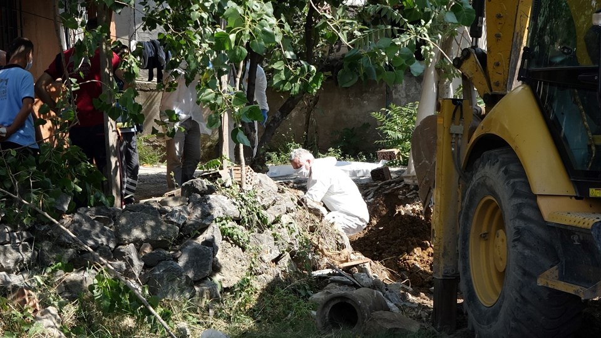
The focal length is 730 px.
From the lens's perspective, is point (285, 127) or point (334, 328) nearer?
point (334, 328)

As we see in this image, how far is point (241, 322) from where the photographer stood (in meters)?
5.26

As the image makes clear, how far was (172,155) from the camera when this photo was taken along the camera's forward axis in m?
7.71

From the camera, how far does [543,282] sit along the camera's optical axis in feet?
11.8

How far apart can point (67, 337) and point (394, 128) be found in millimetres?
9173

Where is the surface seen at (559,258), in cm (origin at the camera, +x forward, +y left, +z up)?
(364, -130, -45)

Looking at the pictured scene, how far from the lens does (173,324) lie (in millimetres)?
4895

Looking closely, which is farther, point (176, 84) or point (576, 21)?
point (176, 84)

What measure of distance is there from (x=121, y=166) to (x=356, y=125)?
28.5ft

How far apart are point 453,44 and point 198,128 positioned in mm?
3550

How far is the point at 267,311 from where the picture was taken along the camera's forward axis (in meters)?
5.46

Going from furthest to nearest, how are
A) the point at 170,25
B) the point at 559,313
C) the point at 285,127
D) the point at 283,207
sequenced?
the point at 285,127 → the point at 283,207 → the point at 170,25 → the point at 559,313

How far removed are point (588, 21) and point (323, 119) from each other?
11062mm

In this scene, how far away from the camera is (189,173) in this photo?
7812 mm

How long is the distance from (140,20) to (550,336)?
30.6 feet

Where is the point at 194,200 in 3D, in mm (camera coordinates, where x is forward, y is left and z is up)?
(5879, 860, -256)

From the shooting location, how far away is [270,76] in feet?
44.4

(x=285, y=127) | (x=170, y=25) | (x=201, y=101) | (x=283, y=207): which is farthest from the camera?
(x=285, y=127)

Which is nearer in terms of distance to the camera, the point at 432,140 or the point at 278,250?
the point at 278,250

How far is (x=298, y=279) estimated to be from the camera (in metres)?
6.12

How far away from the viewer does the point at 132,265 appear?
17.0 feet

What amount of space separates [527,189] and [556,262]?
42 cm

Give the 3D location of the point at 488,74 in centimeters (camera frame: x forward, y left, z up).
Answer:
(498, -129, 65)
